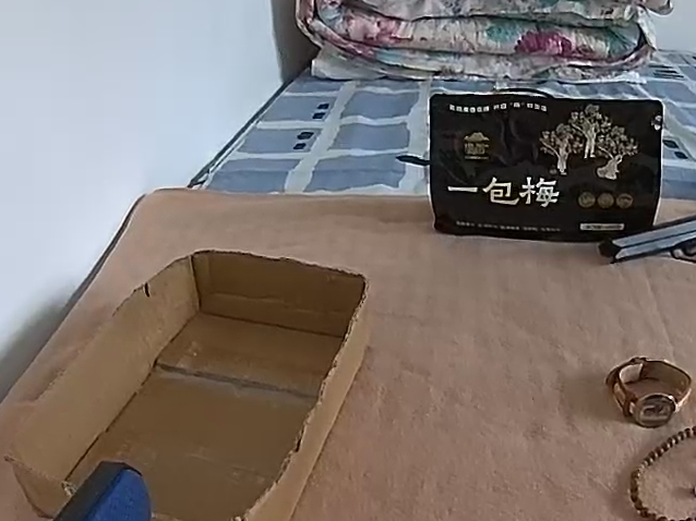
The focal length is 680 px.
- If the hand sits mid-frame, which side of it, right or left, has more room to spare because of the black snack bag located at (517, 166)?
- left
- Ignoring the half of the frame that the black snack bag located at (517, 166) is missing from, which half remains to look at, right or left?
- right
